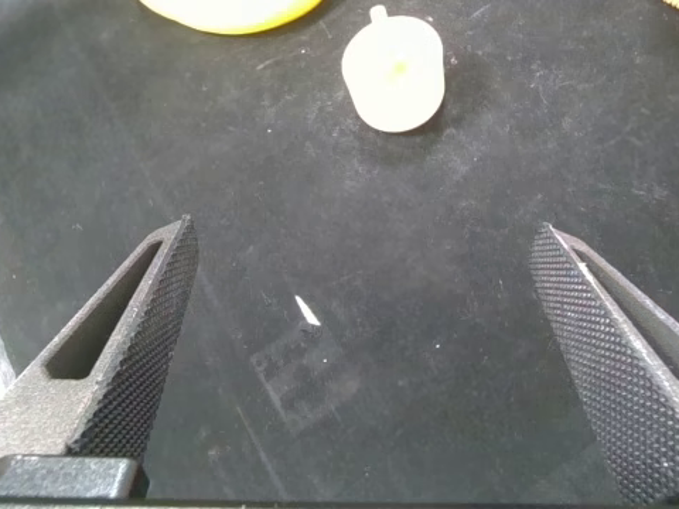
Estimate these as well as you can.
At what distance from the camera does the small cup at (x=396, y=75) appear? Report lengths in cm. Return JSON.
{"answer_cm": 25.5}
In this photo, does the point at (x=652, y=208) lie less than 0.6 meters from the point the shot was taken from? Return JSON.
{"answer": true}
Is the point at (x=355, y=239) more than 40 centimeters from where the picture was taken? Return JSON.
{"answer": false}
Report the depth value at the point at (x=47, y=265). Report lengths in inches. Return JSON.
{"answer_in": 12.9}
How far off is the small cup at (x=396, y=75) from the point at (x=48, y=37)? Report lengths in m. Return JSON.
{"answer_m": 0.343}
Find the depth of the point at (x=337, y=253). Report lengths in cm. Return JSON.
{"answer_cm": 26.8}
